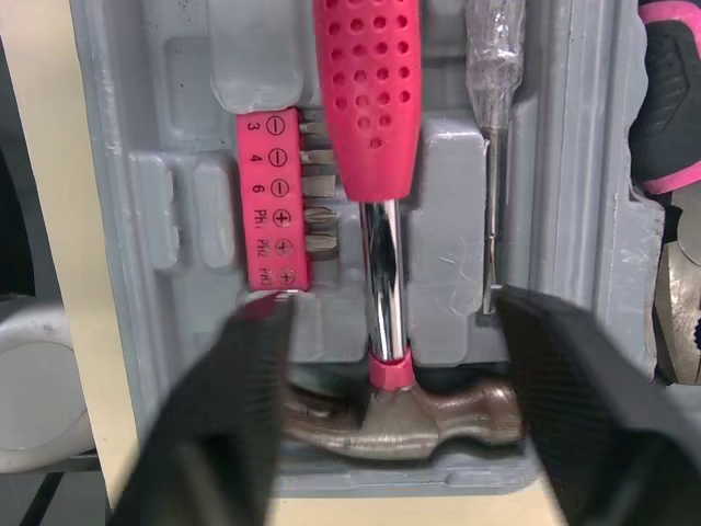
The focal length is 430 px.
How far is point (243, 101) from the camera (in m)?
0.108
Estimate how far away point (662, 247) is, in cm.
11.6
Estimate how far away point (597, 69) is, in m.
0.105
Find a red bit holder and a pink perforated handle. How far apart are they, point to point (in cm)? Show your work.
Red bit holder: at (268, 134), depth ≈ 11.0 cm
Pink perforated handle: at (368, 38), depth ≈ 9.4 cm
Difference across the image ≈ 3.0 cm
Depth difference = 11.0 - 9.4 = 1.6 cm
Total distance = √(difference across the image² + depth difference²) = √(3.0² + 1.6²) = 3.4 cm
